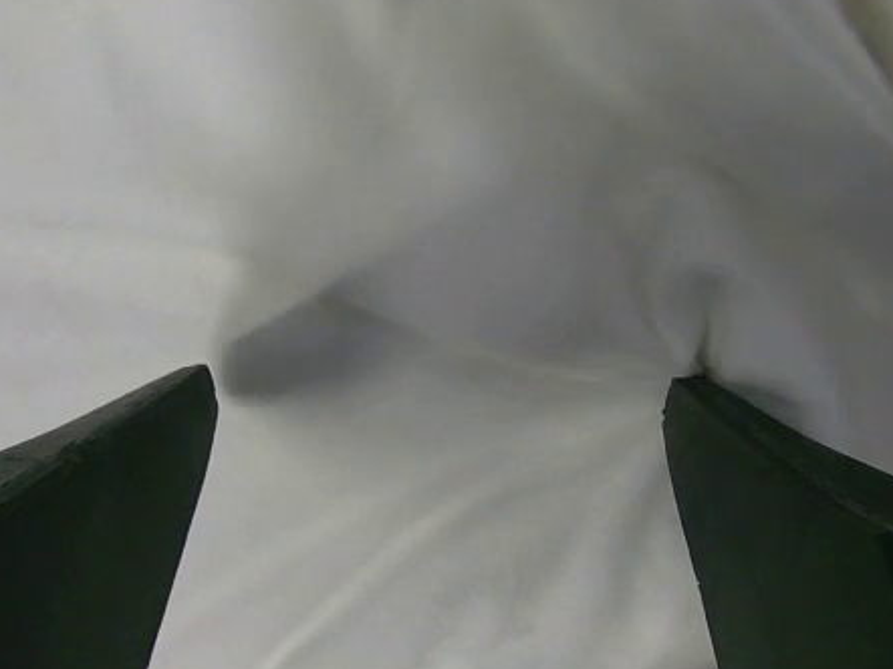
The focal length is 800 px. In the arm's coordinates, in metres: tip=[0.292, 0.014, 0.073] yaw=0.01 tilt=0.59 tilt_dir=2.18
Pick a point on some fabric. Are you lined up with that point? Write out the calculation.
Fabric: at (543, 148)
Spot straight below the gripper: (434, 388)
Offset right in the image ≈ 0.018 m
Offset up in the image ≈ 0.047 m
Image right, in the arm's axes = (cos(yaw), sin(yaw)) = (cos(0.01), sin(0.01)) = (1.000, 0.010)
Image up, in the arm's axes = (-sin(yaw), cos(yaw)) = (-0.010, 1.000)
Move = offset right × image right + offset up × image up = 0.018 × (1.000, 0.010) + 0.047 × (-0.010, 1.000) = (0.018, 0.047) m
New position = tip + move = (0.292, 0.014) + (0.018, 0.047) = (0.310, 0.061) m
Length of the move = √(0.018² + 0.047²) = 0.050 m
Lined up (within 0.02 m)? 0.050 ≥ 0.02, so no
